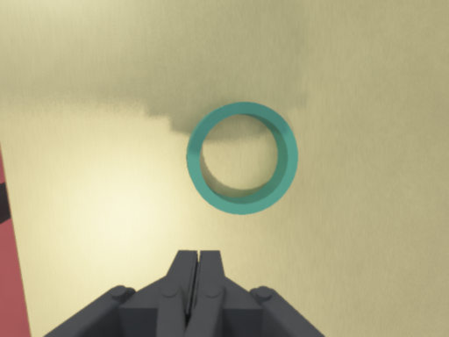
Across and up/down, how far is pixel (166, 6) from where the TCP is pointing?
Move 39 millimeters to the left and 119 millimeters up to align with pixel (166, 6).
The roll of tape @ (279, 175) is to the right of the end effector, true?
Yes.
After a 80 millimeters push forward along its pointing axis, is the end effector still shy of the roll of tape?
Yes.
fingers to pixel (372, 177) how far
246 millimeters from the fingertips.
